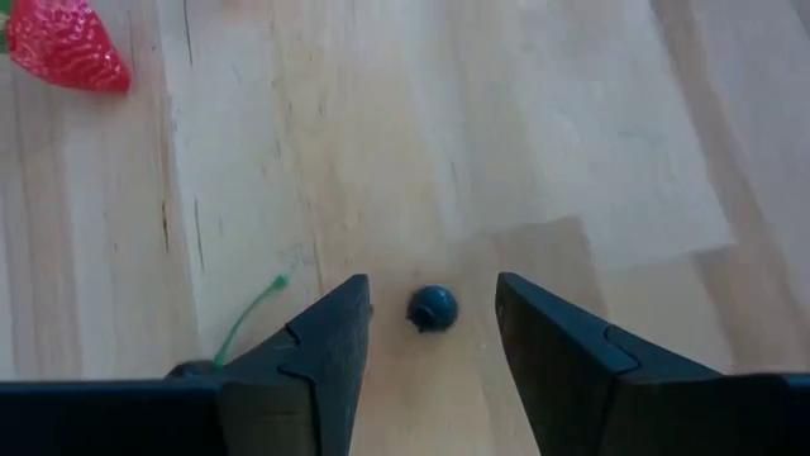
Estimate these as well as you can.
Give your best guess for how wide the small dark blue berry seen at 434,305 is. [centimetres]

It's about 1.6 centimetres across.

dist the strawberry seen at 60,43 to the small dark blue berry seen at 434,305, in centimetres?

Approximately 15.1 centimetres.

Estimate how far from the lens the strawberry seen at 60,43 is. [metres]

That's 0.136 metres.

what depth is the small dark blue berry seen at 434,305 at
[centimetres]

Maybe 13.1 centimetres.

